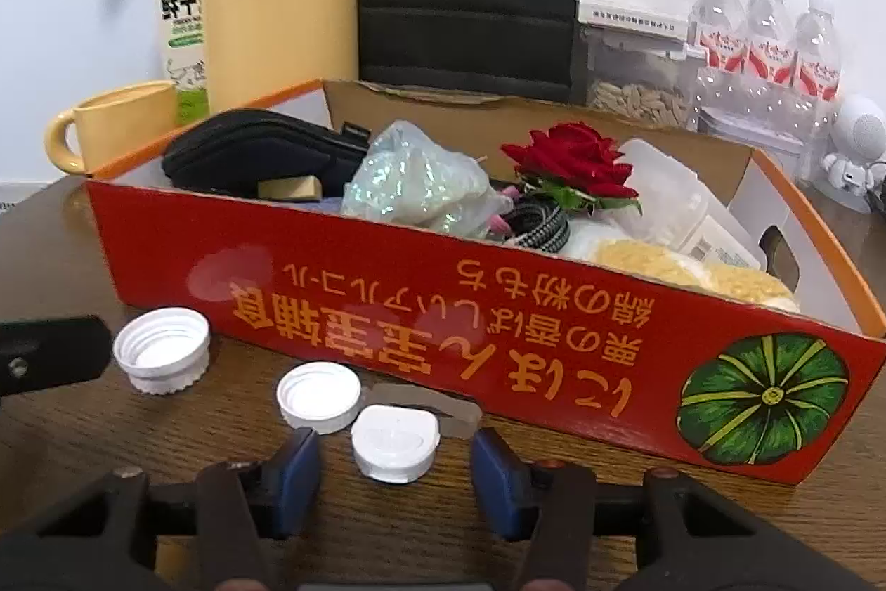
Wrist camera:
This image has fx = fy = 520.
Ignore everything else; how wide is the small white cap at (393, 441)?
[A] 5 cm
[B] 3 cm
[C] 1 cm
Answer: [B] 3 cm
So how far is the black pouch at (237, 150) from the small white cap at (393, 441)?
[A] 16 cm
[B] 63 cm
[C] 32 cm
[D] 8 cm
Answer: [A] 16 cm
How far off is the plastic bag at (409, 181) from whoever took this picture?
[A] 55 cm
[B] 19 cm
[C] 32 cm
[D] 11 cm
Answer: [B] 19 cm
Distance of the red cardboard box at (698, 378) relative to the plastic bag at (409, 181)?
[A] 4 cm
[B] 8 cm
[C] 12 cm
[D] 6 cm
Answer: [C] 12 cm
